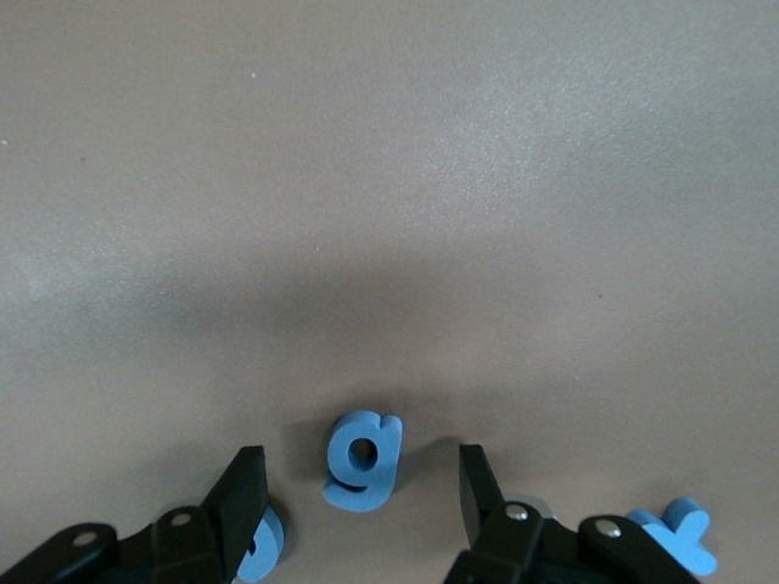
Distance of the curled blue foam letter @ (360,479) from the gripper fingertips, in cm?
0.8
